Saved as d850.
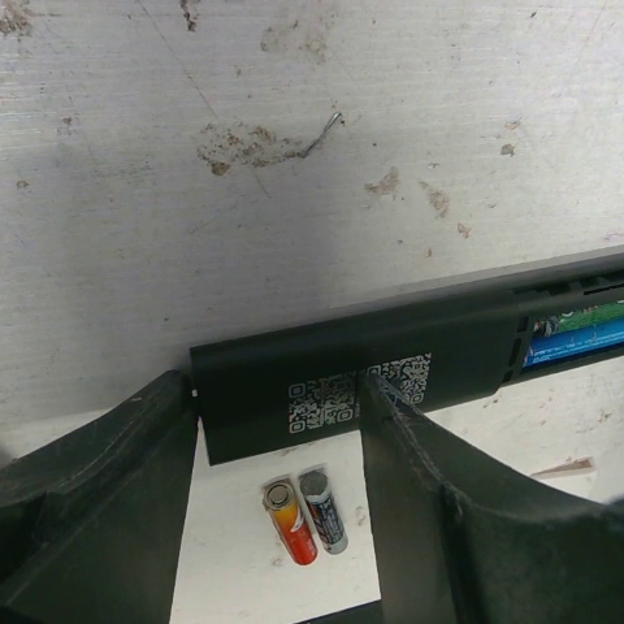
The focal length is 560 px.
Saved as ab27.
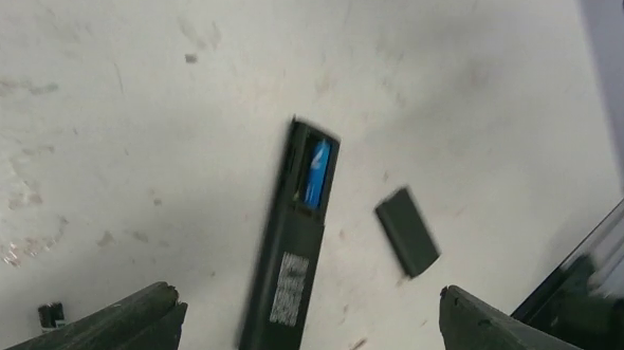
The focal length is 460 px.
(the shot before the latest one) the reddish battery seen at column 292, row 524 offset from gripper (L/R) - 0.5 cm to the right
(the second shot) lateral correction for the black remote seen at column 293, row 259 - left
